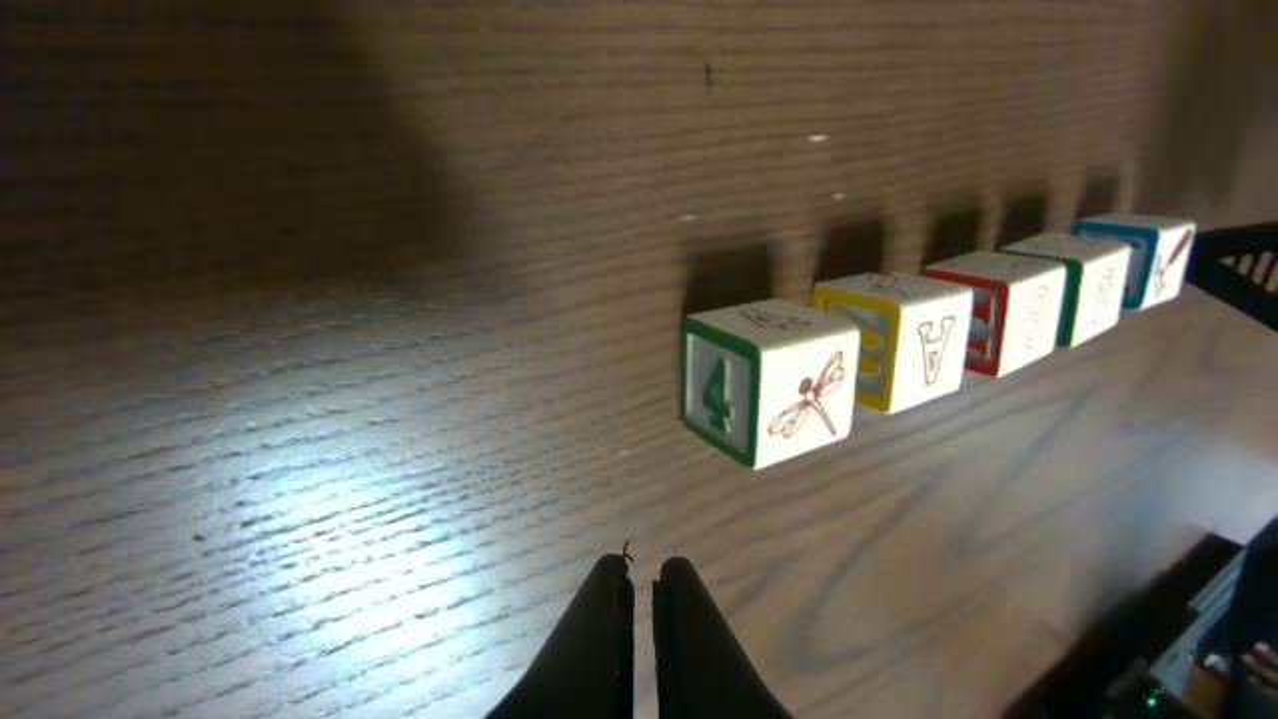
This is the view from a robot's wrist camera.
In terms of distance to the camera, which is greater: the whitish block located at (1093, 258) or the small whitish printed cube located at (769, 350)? The whitish block
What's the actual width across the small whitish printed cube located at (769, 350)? ~41 mm
